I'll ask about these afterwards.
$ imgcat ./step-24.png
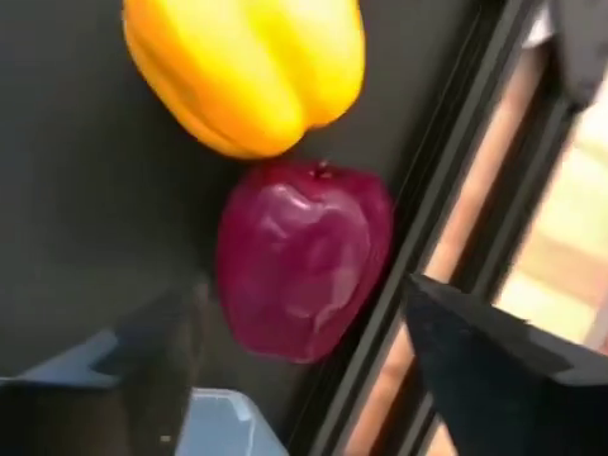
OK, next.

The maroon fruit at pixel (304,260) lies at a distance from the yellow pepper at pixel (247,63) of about 6.7 cm.
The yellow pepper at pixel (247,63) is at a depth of 12.6 cm.
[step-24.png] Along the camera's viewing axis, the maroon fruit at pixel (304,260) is 14.7 cm out.
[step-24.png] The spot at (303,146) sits 20.4 cm from the camera.
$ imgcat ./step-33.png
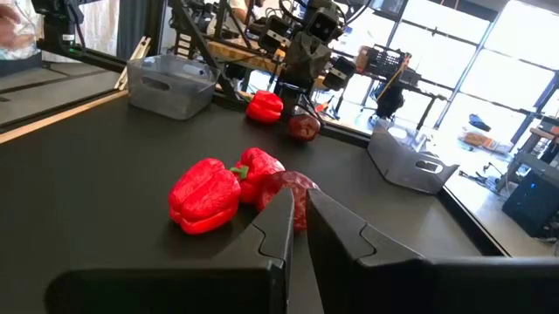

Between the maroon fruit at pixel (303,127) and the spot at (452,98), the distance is 393.3 cm.
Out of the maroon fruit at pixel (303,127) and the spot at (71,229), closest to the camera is the spot at (71,229).
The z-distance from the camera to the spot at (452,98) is 376.6 cm.
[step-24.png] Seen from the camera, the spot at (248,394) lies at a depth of 21.7 cm.
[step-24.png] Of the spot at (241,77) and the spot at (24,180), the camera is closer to the spot at (241,77).
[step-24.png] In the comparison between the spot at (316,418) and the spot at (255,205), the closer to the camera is the spot at (255,205).
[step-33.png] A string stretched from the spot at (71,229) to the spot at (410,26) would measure 419.3 cm.
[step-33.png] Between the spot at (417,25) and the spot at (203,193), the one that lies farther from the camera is the spot at (417,25).
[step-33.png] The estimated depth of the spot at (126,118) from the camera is 51.9 cm.
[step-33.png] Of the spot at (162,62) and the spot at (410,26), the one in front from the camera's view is the spot at (162,62).
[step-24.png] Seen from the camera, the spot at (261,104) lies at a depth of 13.1 cm.
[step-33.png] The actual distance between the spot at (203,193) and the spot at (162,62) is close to 48.2 cm.
